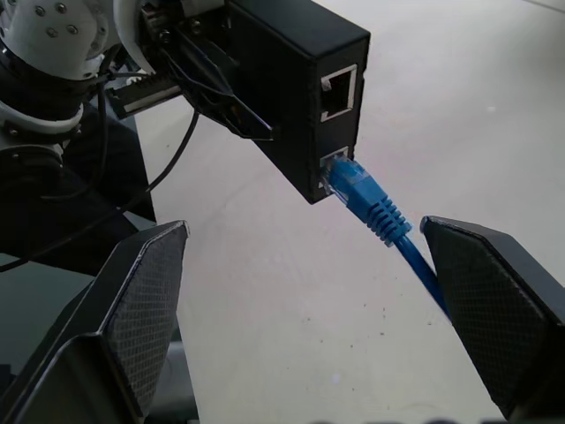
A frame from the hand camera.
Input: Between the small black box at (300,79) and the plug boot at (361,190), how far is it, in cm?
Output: They're about 3.8 cm apart.
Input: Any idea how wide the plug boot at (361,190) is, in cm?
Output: It's about 1.2 cm across.
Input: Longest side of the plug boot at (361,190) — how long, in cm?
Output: I'd guess 3.5 cm.
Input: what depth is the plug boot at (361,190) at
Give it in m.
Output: Close to 0.109 m.
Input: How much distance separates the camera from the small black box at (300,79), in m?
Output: It's 0.098 m away.
